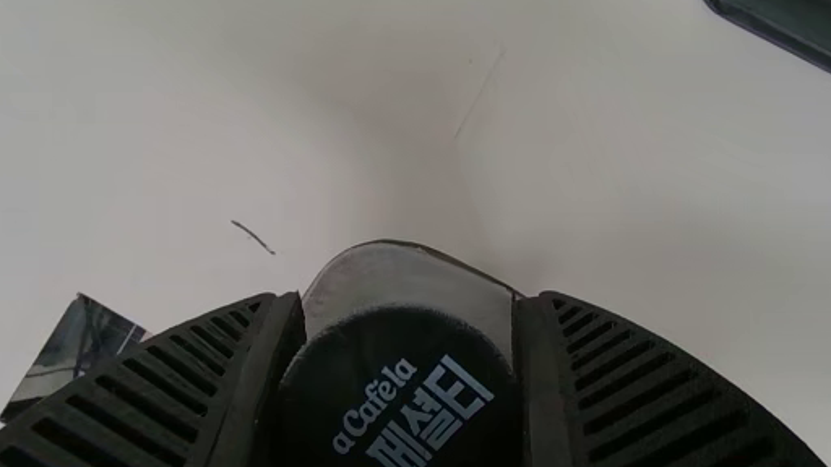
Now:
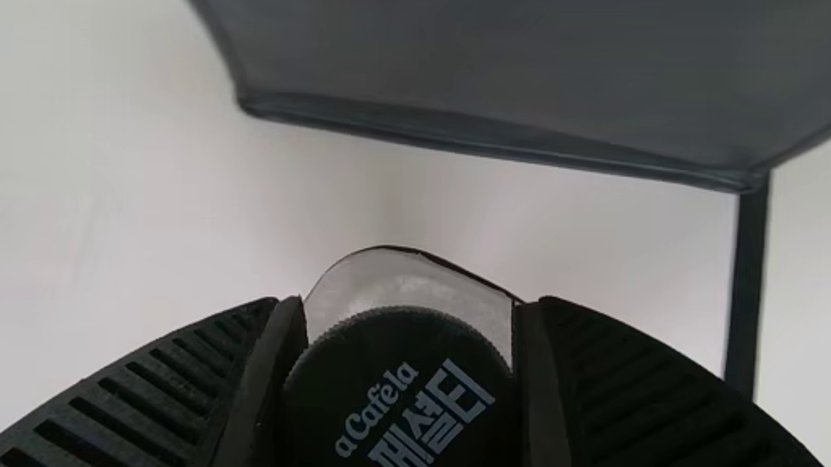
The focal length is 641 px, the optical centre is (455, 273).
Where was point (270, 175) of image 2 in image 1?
[722, 74]
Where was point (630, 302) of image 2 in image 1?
out of view
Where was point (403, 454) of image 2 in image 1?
moved
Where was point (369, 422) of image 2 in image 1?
moved
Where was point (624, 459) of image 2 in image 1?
on the gripper
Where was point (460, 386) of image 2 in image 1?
moved
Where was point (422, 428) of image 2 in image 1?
moved
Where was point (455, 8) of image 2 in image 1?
out of view
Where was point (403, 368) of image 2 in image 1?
moved
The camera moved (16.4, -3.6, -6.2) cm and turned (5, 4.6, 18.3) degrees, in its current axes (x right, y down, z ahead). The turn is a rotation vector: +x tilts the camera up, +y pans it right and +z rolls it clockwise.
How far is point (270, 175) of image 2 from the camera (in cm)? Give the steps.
Same point in image 1: (722, 74)
Lens distortion: small
With the camera's turn undone = (722, 74) rotated by (-5, -4.6, -18.3) degrees = (595, 76)
Parallax in x = 595 − 270 = 325 px
Pixels from centre = 595 − 455 = 140 px
Depth = (focal length × move right − pixels from centre × move ahead) / parallax = (641 × 16.4 − 140 × (-6.2)) / 325 = (10512.4 − (-868)) / 325 = 11380.4 / 325 = 35.0 cm
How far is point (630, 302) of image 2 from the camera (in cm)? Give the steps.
Same point in image 1: out of view, so can't triangulate
Depth by eye ≈ 34.7 cm
